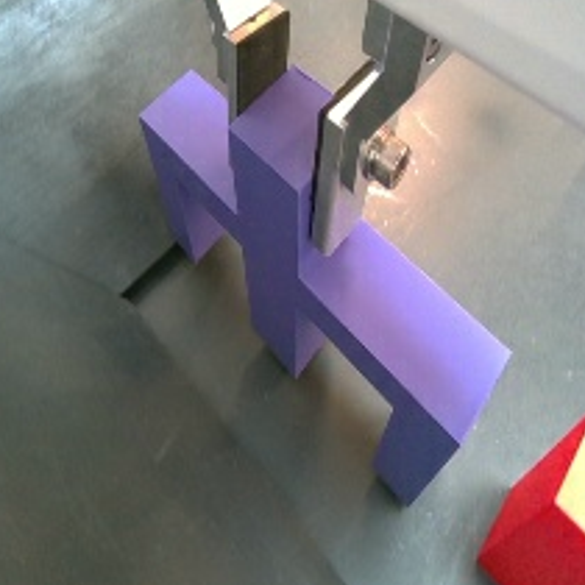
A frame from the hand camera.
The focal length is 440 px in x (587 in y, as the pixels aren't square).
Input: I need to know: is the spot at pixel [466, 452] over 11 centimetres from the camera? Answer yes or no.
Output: yes
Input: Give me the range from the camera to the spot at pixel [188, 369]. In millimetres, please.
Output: Depth: 220 millimetres.
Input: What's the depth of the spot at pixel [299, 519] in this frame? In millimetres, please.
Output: Its depth is about 189 millimetres.
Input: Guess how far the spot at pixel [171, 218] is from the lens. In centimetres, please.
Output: About 23.7 centimetres.
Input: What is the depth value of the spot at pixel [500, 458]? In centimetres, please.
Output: 20.2 centimetres, roughly.
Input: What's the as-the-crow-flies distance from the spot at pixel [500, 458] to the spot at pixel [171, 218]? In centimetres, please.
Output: Just about 18.5 centimetres.
